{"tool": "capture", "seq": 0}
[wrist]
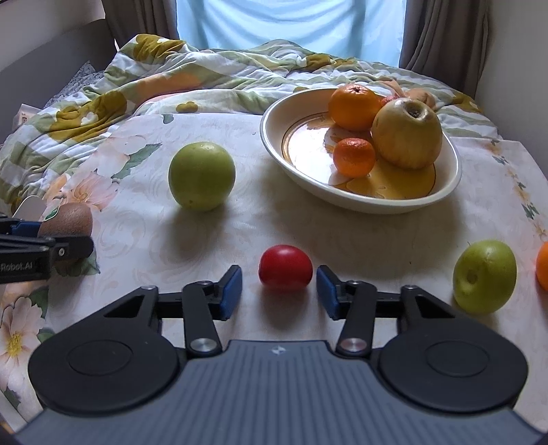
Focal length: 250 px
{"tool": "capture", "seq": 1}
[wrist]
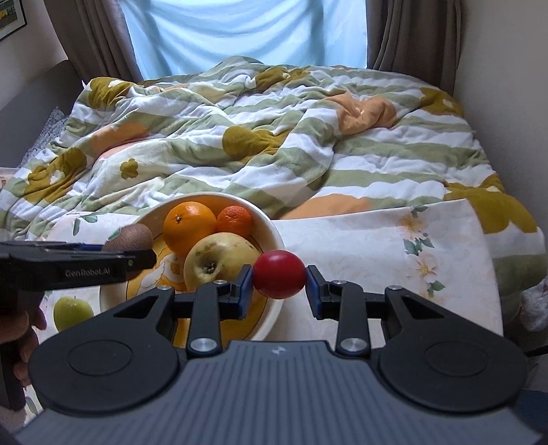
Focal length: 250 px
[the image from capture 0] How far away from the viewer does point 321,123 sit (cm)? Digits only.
27.4

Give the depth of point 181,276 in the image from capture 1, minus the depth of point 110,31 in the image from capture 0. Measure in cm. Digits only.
-76.3

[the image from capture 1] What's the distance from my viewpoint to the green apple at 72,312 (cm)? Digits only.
18.6

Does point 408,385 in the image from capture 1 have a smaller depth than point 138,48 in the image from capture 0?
yes

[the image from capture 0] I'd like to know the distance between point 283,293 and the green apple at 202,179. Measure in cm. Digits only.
9.6

